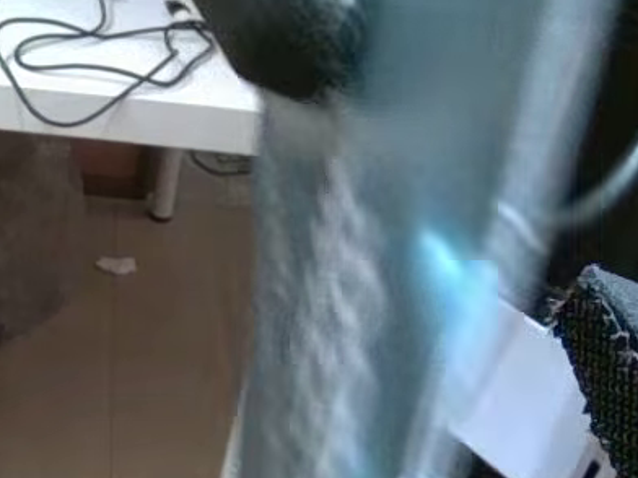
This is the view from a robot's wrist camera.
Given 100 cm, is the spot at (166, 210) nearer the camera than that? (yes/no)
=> no
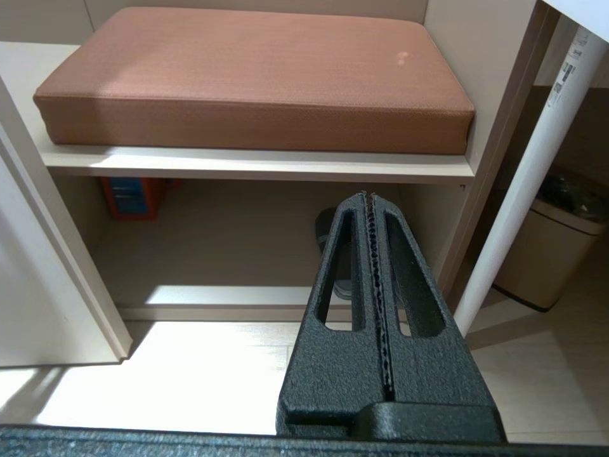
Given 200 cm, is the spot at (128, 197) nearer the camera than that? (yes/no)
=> yes
